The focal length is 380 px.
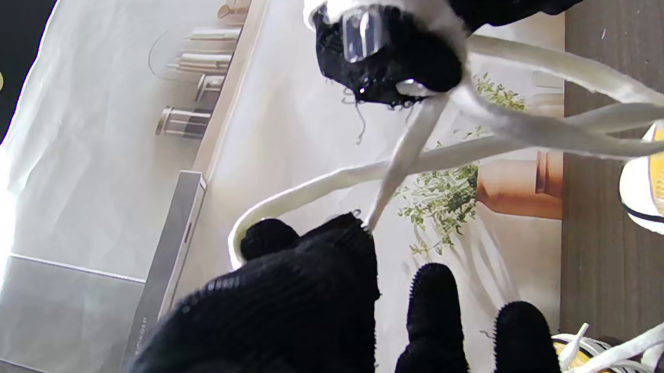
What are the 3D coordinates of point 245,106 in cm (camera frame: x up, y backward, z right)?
(13.7, -65.8, -14.9)

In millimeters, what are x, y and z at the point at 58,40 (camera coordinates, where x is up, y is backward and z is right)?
(311, -802, -582)

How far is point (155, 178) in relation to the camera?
0.65 m

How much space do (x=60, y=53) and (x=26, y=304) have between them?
506 millimetres

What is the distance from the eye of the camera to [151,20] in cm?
75.8

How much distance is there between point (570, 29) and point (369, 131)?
0.32 m

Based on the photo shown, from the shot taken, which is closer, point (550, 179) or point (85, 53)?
point (550, 179)

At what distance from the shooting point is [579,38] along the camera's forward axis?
1.663ft

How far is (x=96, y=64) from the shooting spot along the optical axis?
757 mm

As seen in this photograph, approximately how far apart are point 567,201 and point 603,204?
4.49 inches

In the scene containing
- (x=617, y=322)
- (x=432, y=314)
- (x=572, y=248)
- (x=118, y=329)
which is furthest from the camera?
(x=118, y=329)

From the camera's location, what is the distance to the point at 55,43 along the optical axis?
0.80 metres

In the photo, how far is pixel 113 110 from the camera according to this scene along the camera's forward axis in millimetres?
713

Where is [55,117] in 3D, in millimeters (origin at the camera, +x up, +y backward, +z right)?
(135, -742, -545)

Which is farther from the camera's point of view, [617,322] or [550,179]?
[550,179]

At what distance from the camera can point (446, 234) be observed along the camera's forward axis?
528 mm

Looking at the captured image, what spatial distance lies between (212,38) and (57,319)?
0.55m

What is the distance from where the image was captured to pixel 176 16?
748mm

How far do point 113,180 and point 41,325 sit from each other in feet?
0.86

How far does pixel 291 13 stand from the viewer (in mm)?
695

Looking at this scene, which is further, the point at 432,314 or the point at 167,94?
the point at 167,94

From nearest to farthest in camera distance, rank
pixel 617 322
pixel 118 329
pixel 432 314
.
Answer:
pixel 432 314 → pixel 617 322 → pixel 118 329

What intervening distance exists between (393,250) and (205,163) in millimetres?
339
